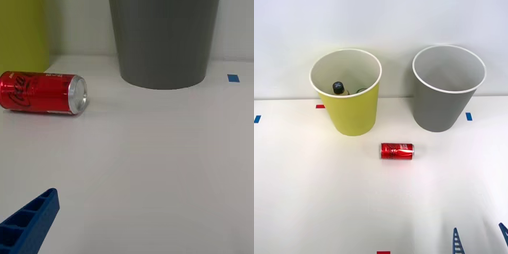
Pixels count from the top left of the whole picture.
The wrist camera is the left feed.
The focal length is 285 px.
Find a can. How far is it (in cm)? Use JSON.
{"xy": [41, 93], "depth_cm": 35.6}
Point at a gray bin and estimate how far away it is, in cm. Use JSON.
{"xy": [166, 6], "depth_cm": 39.8}
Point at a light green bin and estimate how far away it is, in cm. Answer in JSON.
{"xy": [17, 2], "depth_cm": 43.6}
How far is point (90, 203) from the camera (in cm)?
24.5
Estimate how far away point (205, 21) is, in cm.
43.5
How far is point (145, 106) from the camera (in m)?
0.41
